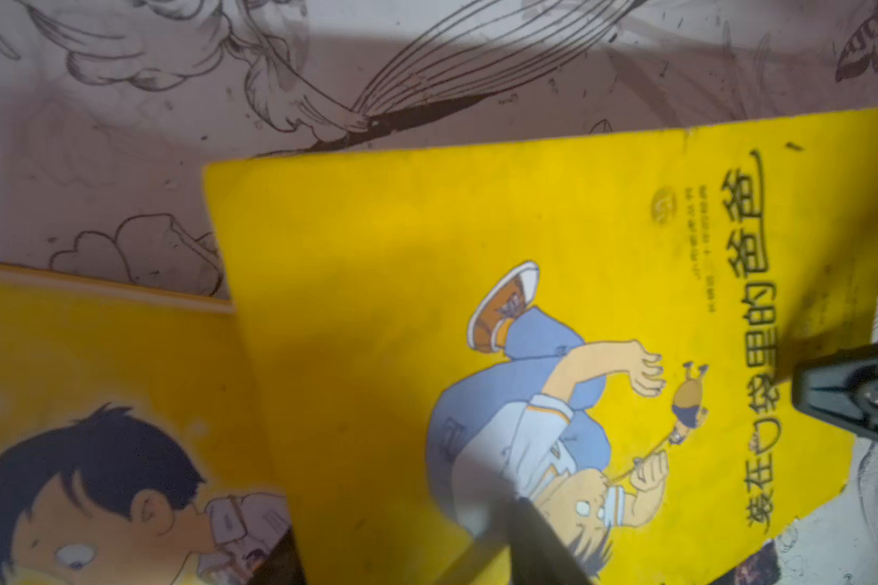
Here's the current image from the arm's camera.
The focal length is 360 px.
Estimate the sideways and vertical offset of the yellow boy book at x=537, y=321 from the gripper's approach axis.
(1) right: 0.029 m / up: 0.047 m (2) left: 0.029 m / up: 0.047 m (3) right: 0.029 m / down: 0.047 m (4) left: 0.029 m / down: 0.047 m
1

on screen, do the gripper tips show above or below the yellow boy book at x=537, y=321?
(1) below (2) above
1

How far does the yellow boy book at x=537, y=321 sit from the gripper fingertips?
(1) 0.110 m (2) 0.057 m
2

